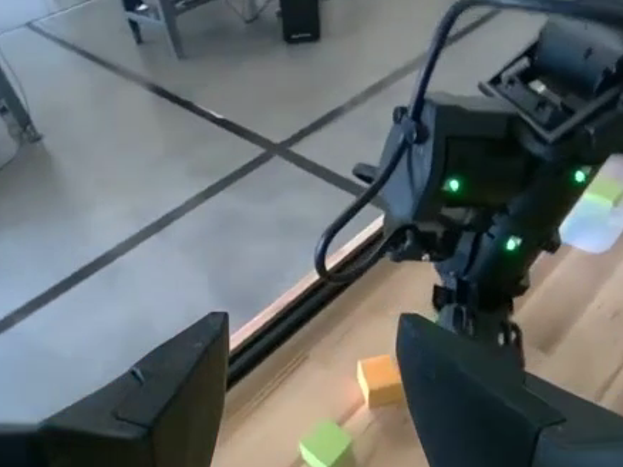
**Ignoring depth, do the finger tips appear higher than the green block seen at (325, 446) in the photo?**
yes

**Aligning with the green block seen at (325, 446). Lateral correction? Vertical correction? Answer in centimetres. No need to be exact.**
2 to the right and 19 down

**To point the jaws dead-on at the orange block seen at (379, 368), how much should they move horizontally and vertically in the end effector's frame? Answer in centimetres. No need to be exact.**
7 to the right and 16 down

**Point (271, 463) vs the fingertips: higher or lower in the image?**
lower

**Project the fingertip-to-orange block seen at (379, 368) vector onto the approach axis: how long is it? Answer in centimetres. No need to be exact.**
23

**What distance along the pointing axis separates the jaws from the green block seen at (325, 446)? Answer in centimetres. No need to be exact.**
18

